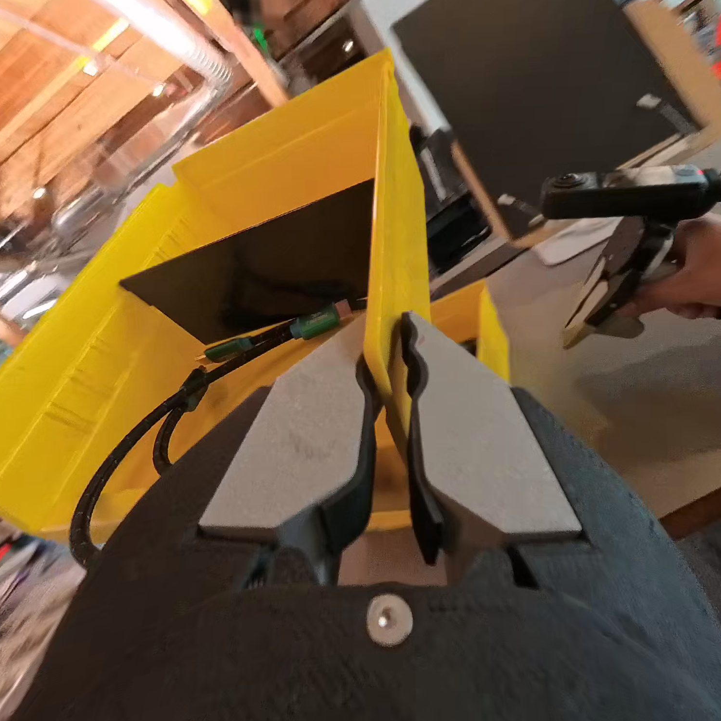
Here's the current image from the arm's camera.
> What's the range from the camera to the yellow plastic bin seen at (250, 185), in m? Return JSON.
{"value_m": 0.341}
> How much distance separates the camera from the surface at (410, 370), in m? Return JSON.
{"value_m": 0.105}
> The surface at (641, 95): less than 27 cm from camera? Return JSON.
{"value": false}
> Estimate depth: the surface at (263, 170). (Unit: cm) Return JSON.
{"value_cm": 33.2}
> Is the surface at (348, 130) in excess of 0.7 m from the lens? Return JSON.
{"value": false}
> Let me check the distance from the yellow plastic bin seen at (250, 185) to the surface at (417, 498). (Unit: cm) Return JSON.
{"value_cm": 33.7}
